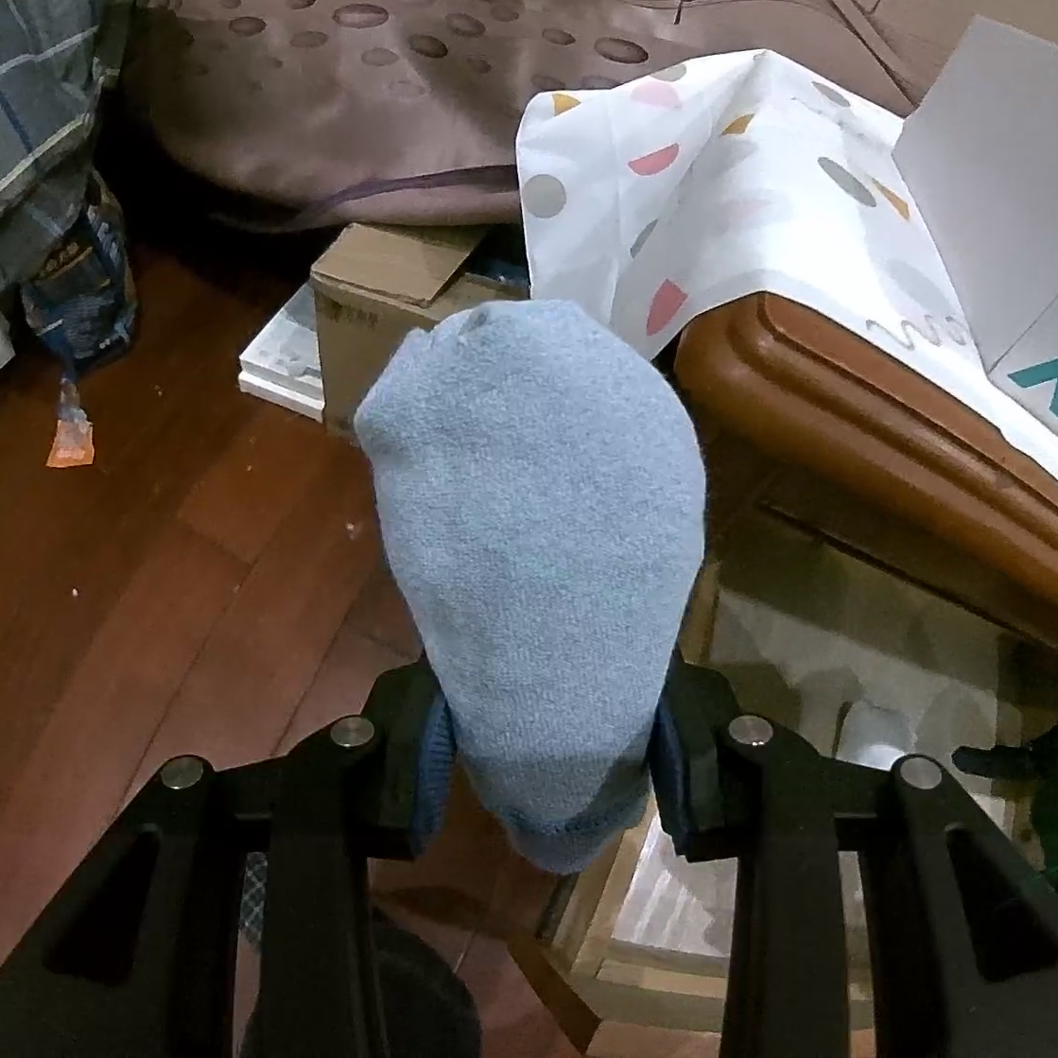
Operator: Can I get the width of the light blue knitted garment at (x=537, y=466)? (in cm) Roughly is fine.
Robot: 5 centimeters.
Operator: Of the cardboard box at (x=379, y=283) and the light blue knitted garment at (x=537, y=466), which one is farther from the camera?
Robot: The cardboard box.
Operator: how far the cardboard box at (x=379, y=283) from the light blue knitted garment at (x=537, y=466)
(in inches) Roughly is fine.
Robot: 17 inches.
